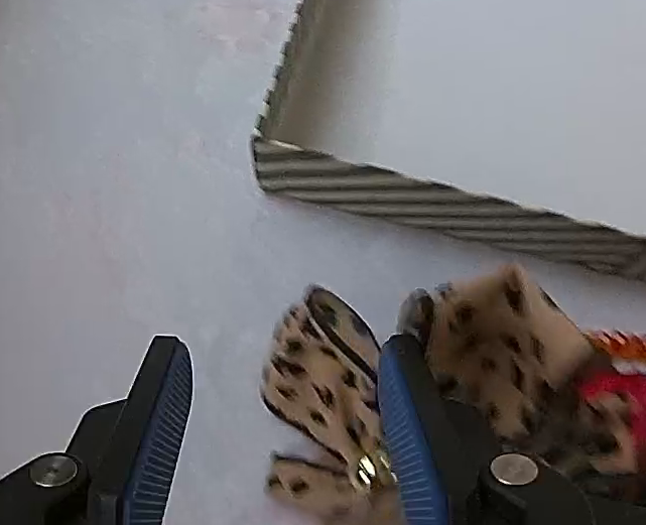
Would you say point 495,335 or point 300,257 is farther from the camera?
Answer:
point 300,257
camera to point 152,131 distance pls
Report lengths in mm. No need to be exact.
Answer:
about 250 mm
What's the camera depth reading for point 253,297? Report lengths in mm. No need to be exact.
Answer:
about 225 mm
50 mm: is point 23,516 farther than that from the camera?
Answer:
yes
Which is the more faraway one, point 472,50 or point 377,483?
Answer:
point 472,50
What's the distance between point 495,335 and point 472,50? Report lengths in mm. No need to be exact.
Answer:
about 192 mm
